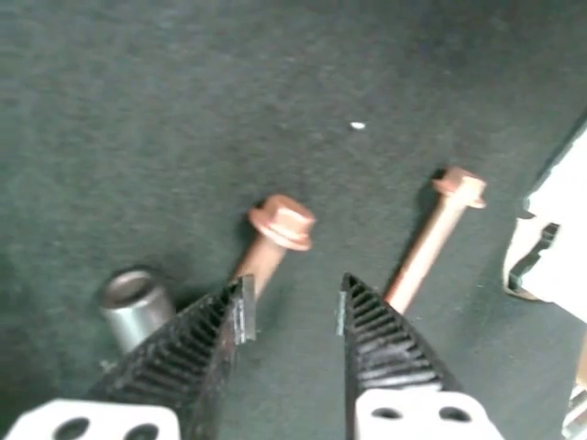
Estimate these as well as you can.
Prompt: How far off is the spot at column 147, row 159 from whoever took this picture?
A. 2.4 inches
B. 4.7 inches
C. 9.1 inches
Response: B

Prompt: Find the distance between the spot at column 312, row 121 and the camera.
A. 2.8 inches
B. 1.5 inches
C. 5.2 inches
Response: C

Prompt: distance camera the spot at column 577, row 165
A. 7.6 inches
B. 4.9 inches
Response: A

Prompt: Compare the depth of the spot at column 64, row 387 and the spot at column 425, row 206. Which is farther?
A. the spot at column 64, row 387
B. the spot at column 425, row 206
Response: B

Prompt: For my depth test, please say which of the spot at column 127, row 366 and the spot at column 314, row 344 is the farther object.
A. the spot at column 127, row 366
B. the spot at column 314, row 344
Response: B

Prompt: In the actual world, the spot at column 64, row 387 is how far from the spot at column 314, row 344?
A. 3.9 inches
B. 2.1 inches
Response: A

